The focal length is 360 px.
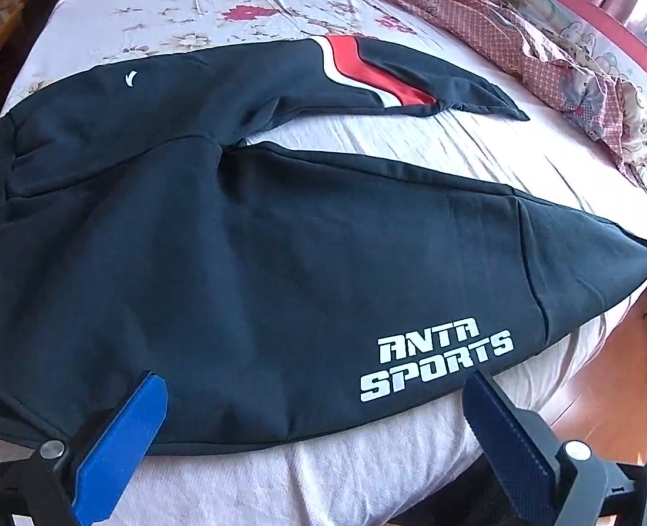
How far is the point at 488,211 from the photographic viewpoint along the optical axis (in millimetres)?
363

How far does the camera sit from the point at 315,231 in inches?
11.29

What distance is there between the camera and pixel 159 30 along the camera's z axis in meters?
0.452

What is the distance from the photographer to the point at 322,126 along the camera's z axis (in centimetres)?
38.6

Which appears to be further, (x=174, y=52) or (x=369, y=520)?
(x=174, y=52)

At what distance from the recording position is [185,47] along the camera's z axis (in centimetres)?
43.0

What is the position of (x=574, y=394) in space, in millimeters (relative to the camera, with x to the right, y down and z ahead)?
(916, 465, 1016)

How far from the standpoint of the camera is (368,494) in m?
0.204

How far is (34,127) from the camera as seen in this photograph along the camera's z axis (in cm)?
25.0

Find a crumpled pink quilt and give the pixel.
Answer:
[489, 16]

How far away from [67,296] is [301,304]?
0.526ft

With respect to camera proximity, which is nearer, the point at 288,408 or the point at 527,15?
the point at 288,408

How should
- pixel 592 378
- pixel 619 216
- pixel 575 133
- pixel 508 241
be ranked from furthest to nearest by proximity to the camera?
pixel 592 378 > pixel 575 133 > pixel 619 216 > pixel 508 241

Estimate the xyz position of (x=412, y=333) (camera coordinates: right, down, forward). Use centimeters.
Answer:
(6.8, 5.3, 26.6)

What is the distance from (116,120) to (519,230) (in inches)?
17.30

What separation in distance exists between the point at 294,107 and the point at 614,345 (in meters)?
1.670

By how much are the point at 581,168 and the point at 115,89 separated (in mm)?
786

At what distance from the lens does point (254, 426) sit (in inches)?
7.80
